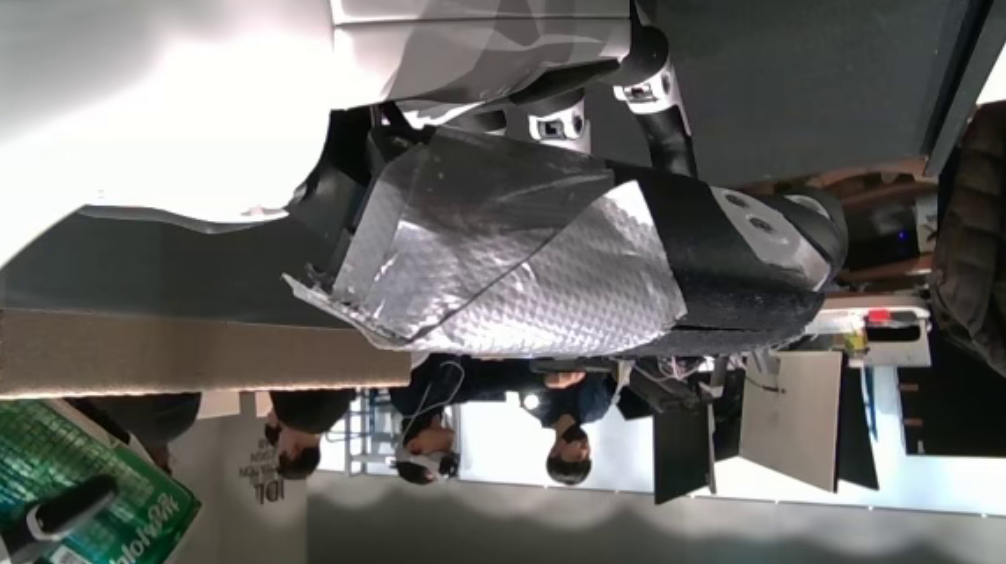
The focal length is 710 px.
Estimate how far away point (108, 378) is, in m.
0.20
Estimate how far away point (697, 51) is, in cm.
19.6
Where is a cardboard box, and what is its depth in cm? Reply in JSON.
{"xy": [30, 355], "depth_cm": 18.2}
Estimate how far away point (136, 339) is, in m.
0.20
